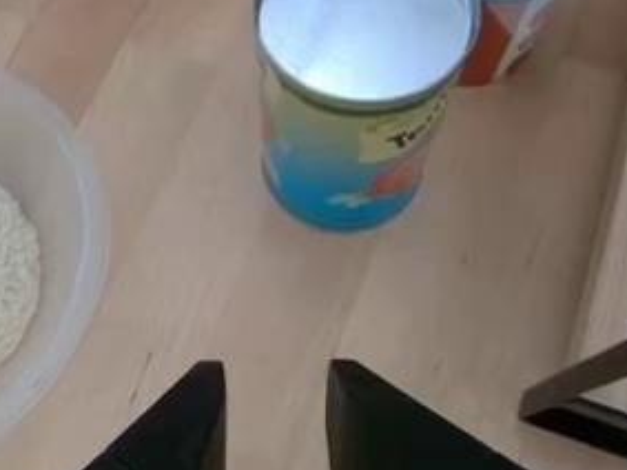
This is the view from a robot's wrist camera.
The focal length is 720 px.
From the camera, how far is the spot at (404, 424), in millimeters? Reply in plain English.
Roughly 83mm.
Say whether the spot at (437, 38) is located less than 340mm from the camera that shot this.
Yes.
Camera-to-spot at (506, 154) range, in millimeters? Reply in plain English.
That's 317mm.
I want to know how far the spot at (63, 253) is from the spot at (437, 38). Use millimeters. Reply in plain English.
approx 161mm
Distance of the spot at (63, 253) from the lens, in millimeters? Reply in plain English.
Somewhere near 278mm.
